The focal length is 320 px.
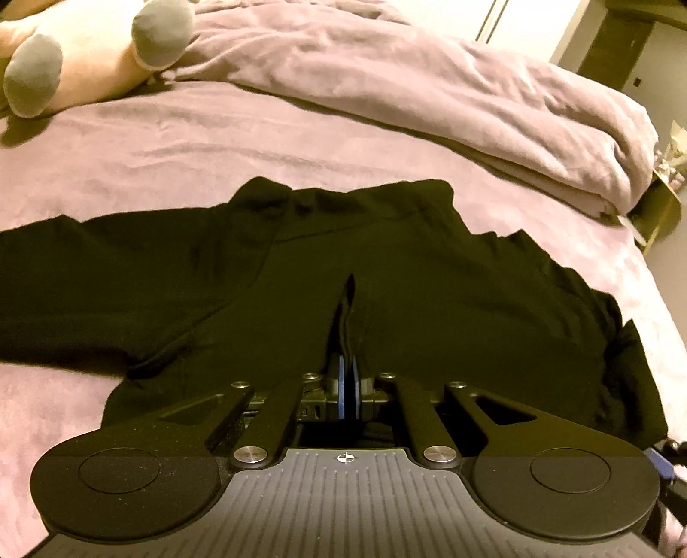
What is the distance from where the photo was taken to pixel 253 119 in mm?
329

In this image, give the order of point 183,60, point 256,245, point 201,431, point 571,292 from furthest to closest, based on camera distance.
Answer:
point 183,60
point 571,292
point 256,245
point 201,431

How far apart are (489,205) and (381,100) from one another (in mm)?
206

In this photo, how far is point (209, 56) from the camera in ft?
1.193

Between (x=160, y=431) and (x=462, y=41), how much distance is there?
73.1 cm

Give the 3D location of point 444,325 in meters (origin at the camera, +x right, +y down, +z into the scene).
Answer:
(0.063, 0.026, 0.201)

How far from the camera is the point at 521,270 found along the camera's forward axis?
265 mm

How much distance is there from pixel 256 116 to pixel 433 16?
178.5 centimetres

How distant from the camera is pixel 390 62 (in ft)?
1.389

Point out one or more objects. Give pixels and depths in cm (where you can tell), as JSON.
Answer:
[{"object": "rumpled purple duvet", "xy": [430, 86], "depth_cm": 41.6}, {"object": "black garment", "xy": [387, 275], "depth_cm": 21.5}, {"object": "pink plush toy", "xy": [86, 47]}]

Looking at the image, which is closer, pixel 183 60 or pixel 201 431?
pixel 201 431

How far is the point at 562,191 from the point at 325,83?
427 mm

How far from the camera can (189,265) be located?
18.3cm

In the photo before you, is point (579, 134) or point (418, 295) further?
point (579, 134)

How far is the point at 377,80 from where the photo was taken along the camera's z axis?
0.392 m

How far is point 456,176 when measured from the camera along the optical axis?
0.374 metres

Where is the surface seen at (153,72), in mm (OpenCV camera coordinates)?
(-302, -332, 352)

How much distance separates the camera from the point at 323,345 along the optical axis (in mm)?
170
